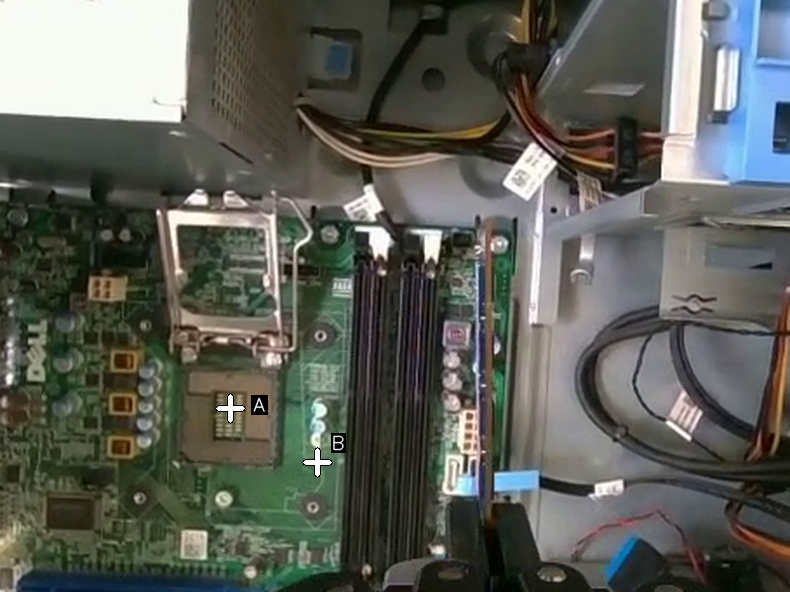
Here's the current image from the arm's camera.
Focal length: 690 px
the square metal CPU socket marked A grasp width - 4 cm.
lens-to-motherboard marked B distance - 30 cm.
